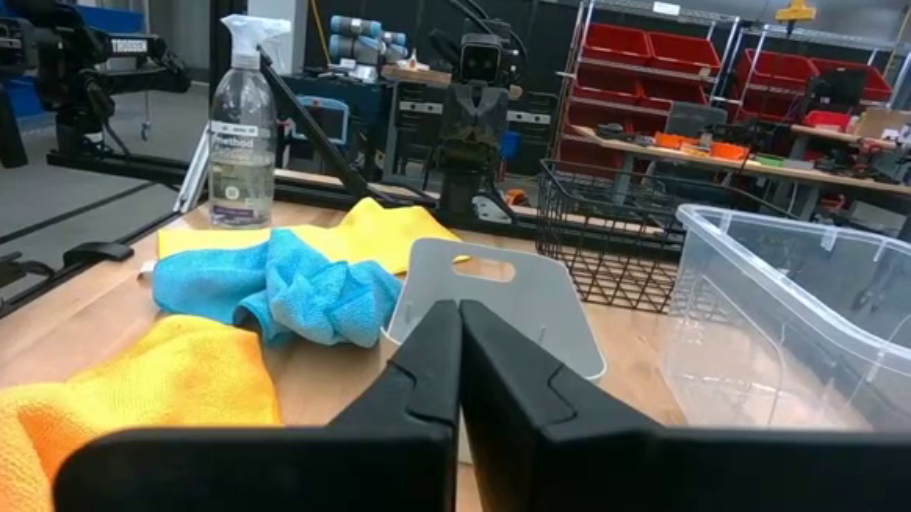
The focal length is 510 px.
The TCP reaches the orange towel at x=188, y=379 after a tool-frame translation of 14.1 cm left, 12.6 cm down and 14.6 cm forward.
The blue towel at x=310, y=298 sits 29.8 cm from the gripper's fingertips.
